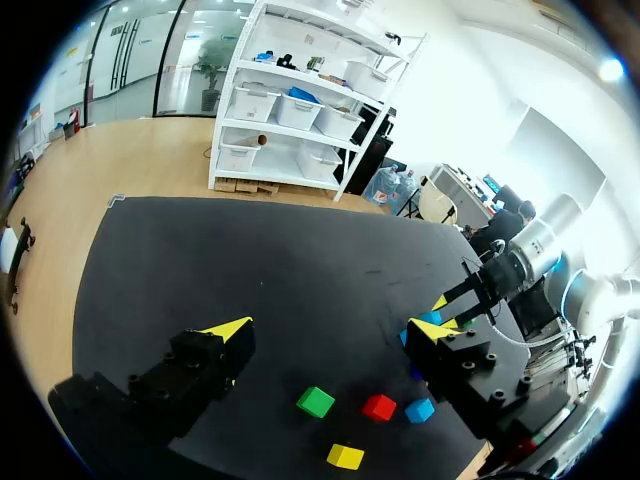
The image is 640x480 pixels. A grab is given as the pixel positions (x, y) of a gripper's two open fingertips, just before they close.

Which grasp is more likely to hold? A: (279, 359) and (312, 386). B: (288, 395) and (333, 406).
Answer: B

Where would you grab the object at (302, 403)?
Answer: [[293, 390], [328, 414]]

